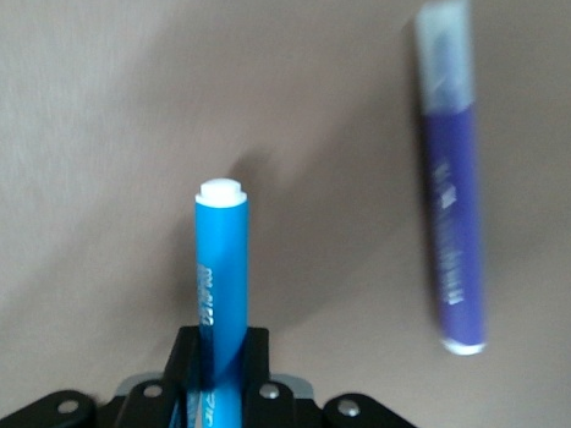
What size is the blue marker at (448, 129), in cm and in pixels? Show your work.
True size ≈ 13.3 cm
Opposite edges: (441, 0), (461, 354)
Size in pixels = √((461 − 441)² + (354 − 0)²) = 355 px
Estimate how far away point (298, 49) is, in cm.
16.6
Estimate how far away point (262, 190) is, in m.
0.175
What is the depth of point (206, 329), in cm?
14.5
